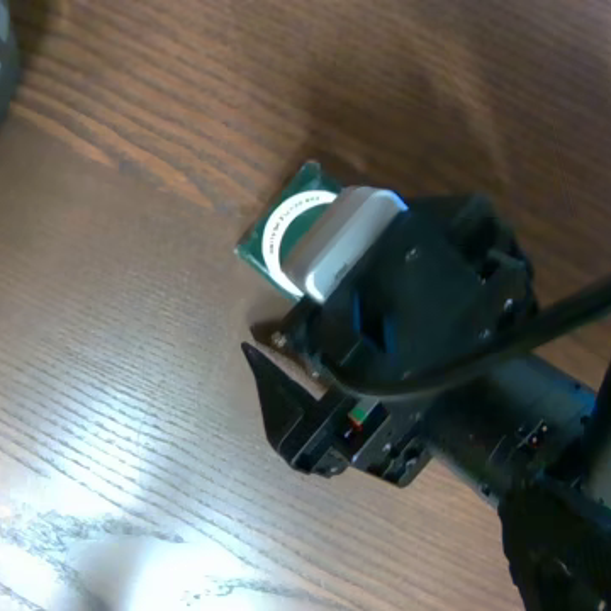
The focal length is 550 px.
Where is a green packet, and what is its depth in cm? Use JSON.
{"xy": [313, 189], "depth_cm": 28.7}
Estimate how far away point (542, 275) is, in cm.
31.0
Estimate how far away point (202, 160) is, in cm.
31.2
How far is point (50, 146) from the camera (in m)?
0.313
